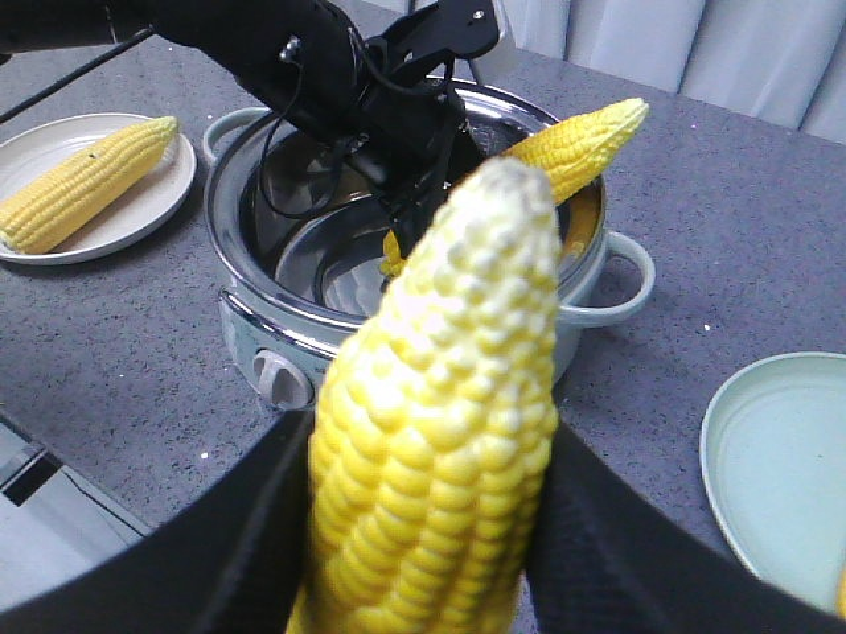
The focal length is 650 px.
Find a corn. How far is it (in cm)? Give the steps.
Pixel: (66, 197)
Edges: (72, 155), (105, 205)
Size in the image = √((105 - 72)² + (205 - 155)²) = 60 px
Real size ≈ 4.7 cm
Depth = focal length · real size / size in the image = 650 · 4.7 / 60 = 50.9 cm
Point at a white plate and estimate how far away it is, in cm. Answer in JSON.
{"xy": [36, 151], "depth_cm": 62.0}
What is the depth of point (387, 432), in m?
0.094
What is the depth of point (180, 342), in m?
0.483
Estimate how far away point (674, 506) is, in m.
0.409
